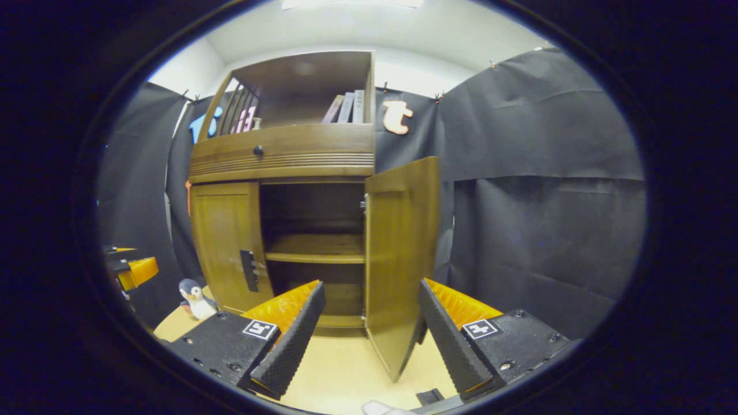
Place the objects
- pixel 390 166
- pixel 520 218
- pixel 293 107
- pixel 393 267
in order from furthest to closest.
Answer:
pixel 390 166 → pixel 293 107 → pixel 520 218 → pixel 393 267

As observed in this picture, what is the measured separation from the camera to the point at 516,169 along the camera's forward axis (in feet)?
1.82

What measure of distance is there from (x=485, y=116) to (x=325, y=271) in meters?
1.16

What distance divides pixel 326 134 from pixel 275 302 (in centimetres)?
41.5

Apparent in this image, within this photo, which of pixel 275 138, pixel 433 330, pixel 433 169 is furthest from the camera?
pixel 275 138

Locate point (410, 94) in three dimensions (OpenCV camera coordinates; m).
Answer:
(0.287, -0.948, 1.045)

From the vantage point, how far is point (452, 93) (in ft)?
2.94

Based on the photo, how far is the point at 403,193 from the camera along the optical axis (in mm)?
227

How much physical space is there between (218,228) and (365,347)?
0.63 metres

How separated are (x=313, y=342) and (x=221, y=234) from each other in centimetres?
50.1

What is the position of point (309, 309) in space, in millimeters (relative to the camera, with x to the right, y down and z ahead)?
(-42, 77, 106)

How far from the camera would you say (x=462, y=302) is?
97mm

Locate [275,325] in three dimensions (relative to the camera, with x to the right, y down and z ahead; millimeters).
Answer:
(-49, 67, 69)

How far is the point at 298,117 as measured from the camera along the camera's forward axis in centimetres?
74.1

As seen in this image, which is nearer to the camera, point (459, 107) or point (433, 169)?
point (433, 169)

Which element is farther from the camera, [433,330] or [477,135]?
[477,135]

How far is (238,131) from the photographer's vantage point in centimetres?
57.4

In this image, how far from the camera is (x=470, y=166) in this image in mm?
857

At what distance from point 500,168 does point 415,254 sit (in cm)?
74.1

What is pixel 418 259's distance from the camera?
0.19m

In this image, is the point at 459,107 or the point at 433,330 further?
the point at 459,107

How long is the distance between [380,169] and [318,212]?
1.513 ft

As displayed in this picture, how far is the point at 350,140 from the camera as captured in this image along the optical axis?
41.1cm
